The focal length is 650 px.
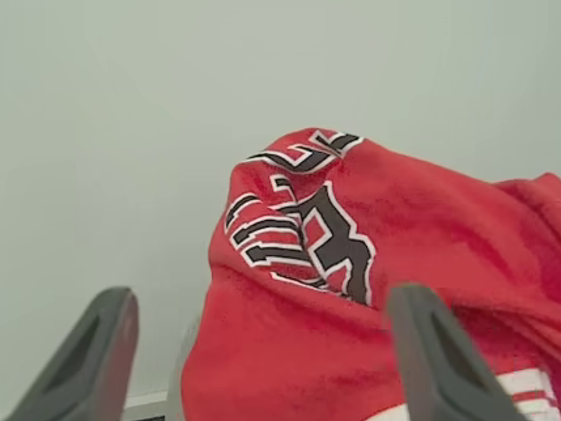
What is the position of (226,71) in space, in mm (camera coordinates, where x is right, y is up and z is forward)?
(-41, 105, 496)

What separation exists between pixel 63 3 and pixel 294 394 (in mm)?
347

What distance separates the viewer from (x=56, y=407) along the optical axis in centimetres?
8.1

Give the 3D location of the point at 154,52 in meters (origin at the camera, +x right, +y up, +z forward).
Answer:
(-0.092, 0.115, 0.478)

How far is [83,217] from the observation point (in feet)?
1.735

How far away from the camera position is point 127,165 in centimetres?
51.5

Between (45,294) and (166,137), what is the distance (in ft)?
0.595

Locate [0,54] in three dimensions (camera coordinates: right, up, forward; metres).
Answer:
(-0.198, 0.111, 0.454)

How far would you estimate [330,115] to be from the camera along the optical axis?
529 millimetres

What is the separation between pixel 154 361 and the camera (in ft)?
2.013

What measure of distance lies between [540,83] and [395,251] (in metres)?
0.394

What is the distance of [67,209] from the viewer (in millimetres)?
522

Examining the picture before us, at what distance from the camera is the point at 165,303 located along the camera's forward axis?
58.6cm

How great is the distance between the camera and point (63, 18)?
0.452 m

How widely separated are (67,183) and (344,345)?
0.363m

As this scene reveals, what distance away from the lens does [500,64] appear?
1.763ft

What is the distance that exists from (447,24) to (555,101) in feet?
0.414

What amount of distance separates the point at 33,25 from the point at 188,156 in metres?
0.150
